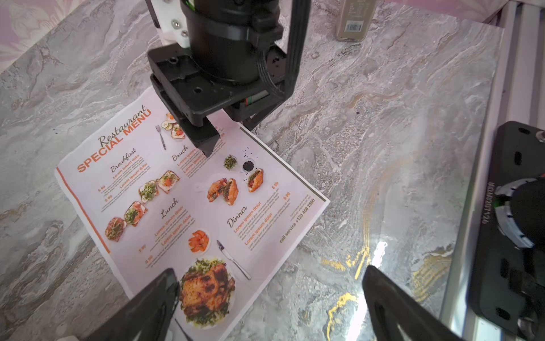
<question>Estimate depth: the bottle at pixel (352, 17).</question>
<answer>Around 25.8 cm.</answer>
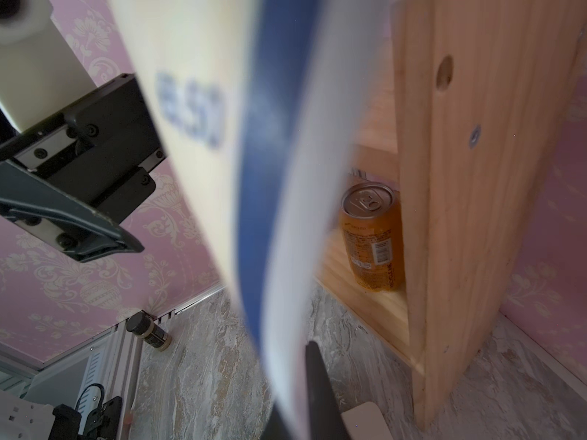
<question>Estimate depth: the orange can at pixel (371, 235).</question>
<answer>Around 23.5 cm.</answer>
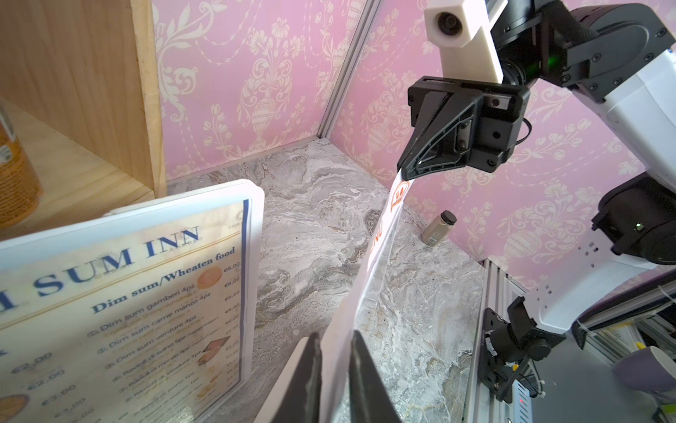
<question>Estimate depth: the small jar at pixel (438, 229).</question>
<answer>Around 68.5 cm.</answer>
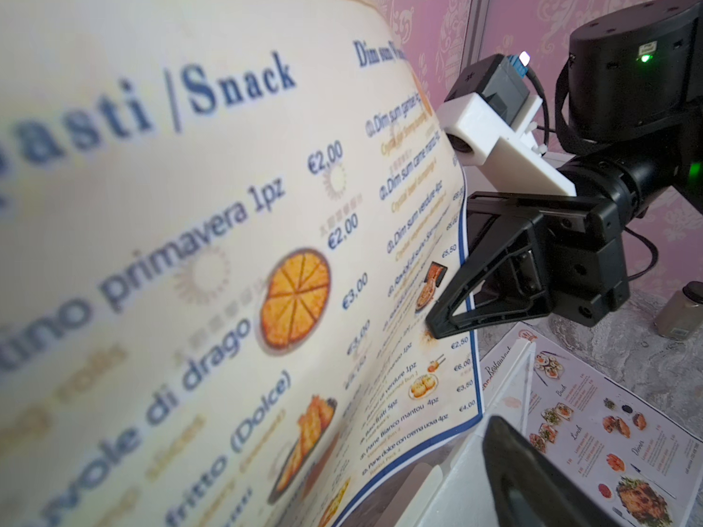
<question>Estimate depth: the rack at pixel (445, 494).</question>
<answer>Around 21.5 cm.</answer>
